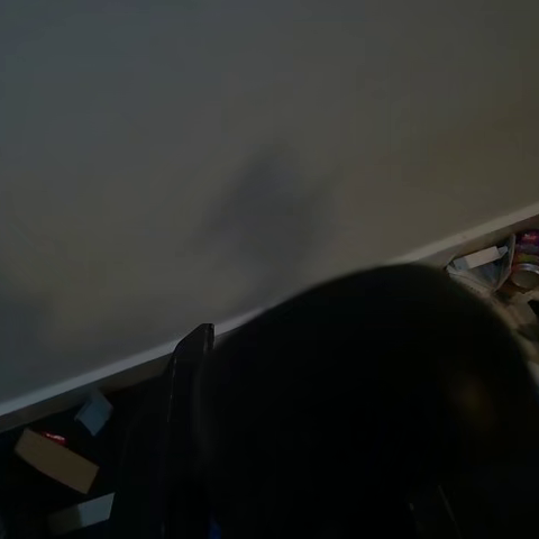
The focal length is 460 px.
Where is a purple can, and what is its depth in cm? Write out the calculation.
Pixel: (533, 244)
Opposite edges: (528, 289), (536, 229)
Size in pixels = √((536 − 528)² + (289 − 229)²) = 61 px
Real size ≈ 9.9 cm
Distance = focal length × real size ÷ size in pixels = 460 × 9.9 ÷ 61 = 74.7 cm
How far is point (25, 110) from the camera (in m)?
0.26
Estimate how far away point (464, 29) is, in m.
0.32
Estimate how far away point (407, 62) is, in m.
0.33
